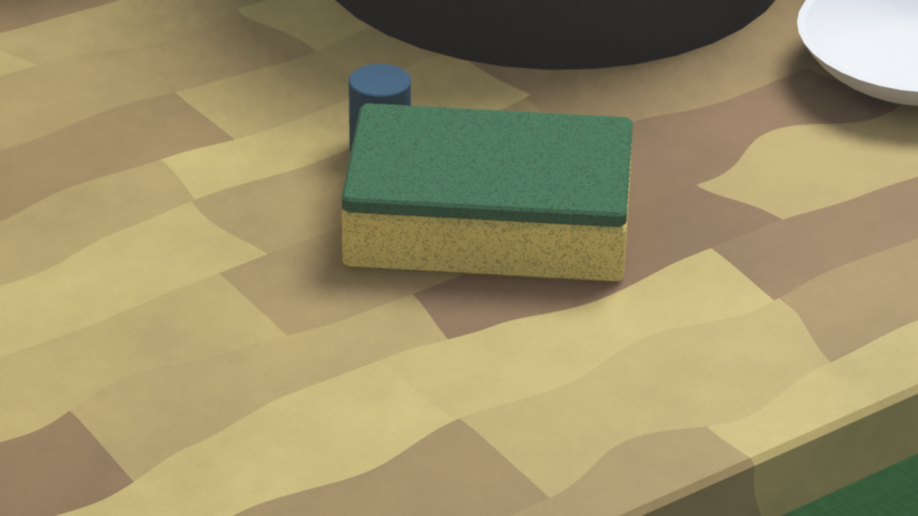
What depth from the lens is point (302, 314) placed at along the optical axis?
975 mm

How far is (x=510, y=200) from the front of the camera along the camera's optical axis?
3.214 ft

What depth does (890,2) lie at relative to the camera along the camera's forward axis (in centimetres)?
112.9

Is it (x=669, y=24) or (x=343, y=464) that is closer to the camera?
(x=343, y=464)

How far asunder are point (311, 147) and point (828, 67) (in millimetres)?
191

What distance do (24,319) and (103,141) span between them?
11.1cm

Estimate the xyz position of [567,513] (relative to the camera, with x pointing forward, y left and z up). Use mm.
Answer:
(891, -33, -78)

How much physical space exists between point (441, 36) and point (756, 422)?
0.25 meters

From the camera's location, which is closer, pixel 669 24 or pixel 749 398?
pixel 749 398

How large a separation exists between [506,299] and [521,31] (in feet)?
0.49

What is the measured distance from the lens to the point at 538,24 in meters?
1.09

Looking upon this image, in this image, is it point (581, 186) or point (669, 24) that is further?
point (669, 24)

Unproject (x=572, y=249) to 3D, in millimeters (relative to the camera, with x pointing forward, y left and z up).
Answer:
(983, -38, 3)

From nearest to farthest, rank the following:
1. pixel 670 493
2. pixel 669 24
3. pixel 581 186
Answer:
pixel 670 493 → pixel 581 186 → pixel 669 24

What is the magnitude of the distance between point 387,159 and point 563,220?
67 millimetres

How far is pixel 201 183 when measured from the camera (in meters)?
1.04

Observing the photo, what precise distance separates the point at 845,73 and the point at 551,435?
0.725 feet

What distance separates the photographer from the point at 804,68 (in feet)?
3.64

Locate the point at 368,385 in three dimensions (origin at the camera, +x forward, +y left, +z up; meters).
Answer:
(0.943, 0.029, -0.041)

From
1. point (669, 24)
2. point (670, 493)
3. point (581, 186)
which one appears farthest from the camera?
point (669, 24)

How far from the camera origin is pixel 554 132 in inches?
39.94

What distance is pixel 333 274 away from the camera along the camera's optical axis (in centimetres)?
99.4

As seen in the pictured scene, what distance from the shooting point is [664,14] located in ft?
3.61
